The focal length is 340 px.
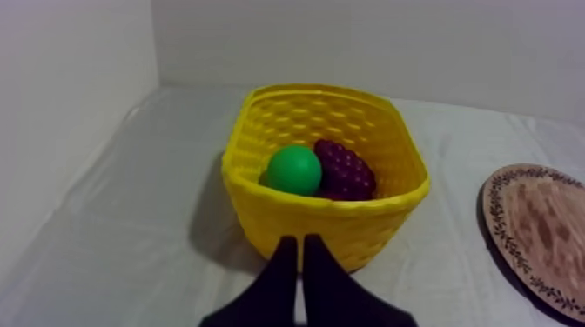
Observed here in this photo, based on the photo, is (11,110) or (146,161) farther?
(146,161)

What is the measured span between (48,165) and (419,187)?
0.442 m

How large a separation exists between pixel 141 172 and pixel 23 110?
19.3 cm

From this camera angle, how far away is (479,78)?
0.612 meters

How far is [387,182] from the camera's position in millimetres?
370

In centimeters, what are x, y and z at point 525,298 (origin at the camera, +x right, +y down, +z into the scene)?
(24.6, 13.9, 27.1)

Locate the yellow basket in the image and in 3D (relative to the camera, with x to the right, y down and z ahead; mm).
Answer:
(348,228), at (44, 48, 256)

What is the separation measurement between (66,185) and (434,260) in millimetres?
487

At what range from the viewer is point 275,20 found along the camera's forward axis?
1.949 feet

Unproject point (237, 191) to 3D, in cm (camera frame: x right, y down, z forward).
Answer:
(-4.4, 2.0, 26.7)

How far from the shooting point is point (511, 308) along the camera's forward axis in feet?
0.871

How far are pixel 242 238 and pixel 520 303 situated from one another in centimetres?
30.8

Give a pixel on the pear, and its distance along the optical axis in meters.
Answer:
(292,168), 0.356 meters

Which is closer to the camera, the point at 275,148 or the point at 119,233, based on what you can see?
the point at 119,233

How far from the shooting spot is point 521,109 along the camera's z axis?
2.063 feet

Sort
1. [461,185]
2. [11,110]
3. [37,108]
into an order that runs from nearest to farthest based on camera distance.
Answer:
1. [11,110]
2. [37,108]
3. [461,185]

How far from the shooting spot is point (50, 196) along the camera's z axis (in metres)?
0.368

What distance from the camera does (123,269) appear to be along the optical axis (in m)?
0.312

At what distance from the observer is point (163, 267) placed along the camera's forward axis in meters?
0.318
